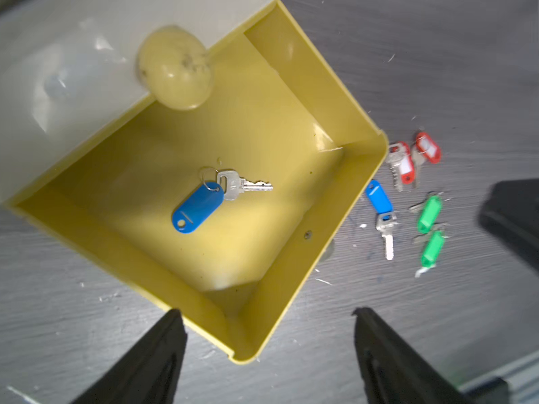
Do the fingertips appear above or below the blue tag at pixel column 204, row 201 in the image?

below

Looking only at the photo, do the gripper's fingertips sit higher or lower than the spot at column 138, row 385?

higher

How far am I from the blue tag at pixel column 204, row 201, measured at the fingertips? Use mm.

approx. 117 mm

